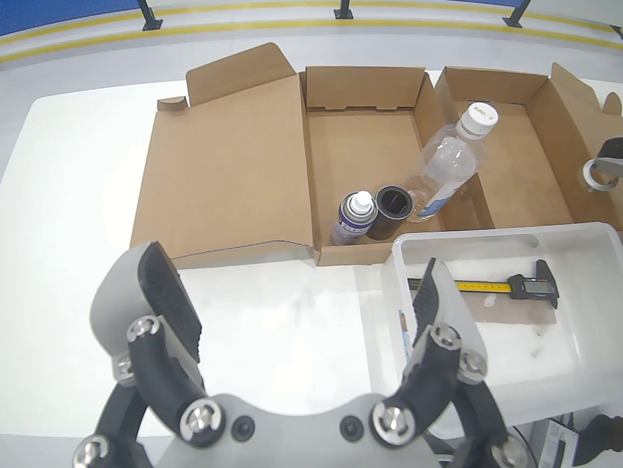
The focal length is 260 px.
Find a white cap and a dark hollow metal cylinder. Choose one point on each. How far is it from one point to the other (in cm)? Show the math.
White cap: pixel (478, 119), depth: about 23.5 cm
Dark hollow metal cylinder: pixel (395, 203), depth: about 34.0 cm
Gap in the image plane: about 7.6 cm
Depth gap = 34.0 - 23.5 = 10.5 cm
Total distance = sqrt(gap in the image plane^2 + depth gap^2) = sqrt(7.6^2 + 10.5^2) = 13.0 cm
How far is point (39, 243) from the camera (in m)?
0.38
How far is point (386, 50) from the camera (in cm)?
180.2
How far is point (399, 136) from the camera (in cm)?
45.5
